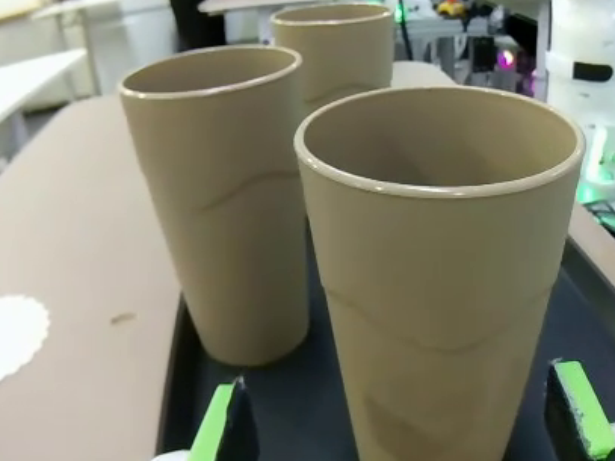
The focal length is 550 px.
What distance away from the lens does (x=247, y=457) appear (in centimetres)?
12.6

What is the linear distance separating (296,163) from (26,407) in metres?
0.212

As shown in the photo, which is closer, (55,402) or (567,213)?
(567,213)

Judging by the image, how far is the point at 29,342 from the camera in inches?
13.20

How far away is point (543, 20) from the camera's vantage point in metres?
2.014

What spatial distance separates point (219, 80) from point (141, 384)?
0.175m

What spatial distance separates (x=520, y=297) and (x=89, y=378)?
0.846ft

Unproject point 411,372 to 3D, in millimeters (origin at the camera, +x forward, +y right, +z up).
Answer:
(159, 30, -43)

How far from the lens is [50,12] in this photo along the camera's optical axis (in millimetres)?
2912

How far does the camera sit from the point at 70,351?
32.7 centimetres

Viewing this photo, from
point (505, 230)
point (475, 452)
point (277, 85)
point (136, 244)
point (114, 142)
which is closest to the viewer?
point (505, 230)

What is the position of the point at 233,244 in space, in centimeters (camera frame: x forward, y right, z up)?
(25.4, -3.4, -0.6)

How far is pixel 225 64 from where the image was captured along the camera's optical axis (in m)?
0.286

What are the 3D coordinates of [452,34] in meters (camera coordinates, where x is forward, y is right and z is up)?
(1.992, 0.554, 0.761)

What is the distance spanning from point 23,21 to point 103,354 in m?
4.041

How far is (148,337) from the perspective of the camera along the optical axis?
33.3 centimetres

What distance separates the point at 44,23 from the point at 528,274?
4.144 m

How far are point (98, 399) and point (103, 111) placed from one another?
58.1 centimetres

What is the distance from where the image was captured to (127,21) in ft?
11.176

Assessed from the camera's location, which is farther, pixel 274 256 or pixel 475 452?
pixel 274 256

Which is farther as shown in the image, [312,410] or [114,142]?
[114,142]

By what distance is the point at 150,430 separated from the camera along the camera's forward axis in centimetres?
27.0

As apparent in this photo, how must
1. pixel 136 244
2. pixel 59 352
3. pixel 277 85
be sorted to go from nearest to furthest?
pixel 277 85
pixel 59 352
pixel 136 244
